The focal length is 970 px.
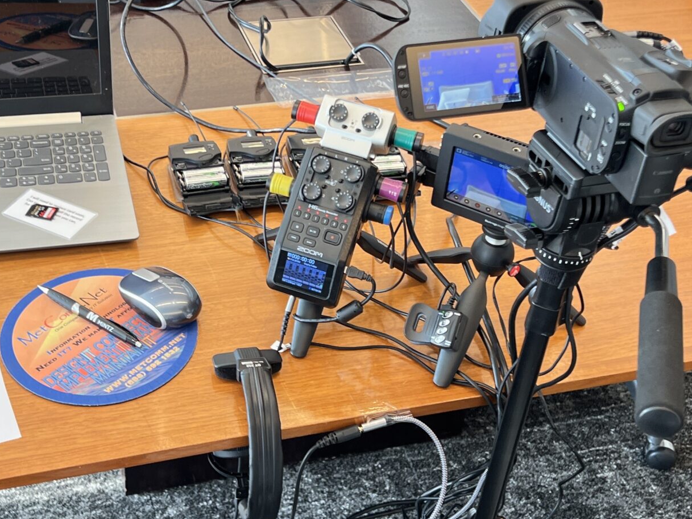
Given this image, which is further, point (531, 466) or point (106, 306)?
point (531, 466)

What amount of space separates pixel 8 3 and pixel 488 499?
2.68 feet

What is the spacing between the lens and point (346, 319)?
3.69 feet

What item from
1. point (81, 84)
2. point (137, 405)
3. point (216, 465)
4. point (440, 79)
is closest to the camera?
point (440, 79)

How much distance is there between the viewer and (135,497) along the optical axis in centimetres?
168

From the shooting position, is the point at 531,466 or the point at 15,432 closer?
the point at 15,432

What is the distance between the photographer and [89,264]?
1.15 metres

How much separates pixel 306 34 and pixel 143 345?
2.40ft

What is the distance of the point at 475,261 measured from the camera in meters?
1.05

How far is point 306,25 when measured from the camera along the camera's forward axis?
163 centimetres

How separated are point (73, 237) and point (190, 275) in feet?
0.50

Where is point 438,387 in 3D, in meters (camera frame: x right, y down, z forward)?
(0.10, 0.14, 1.09)

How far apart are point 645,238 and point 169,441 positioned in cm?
70

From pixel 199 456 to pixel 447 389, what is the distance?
717 millimetres

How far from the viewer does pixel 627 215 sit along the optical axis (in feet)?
2.68

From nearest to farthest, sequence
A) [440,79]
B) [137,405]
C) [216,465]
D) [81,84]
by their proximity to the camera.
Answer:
[440,79] → [137,405] → [81,84] → [216,465]

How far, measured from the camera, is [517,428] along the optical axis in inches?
37.0

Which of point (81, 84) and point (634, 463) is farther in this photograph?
point (634, 463)

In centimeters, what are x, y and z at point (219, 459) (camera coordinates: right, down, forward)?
(-22, 34, 167)

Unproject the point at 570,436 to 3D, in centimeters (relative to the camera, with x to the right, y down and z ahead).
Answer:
(42, 34, 191)

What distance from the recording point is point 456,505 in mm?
1620

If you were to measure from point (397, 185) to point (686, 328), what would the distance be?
0.44 m

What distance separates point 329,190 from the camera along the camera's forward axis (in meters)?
1.03
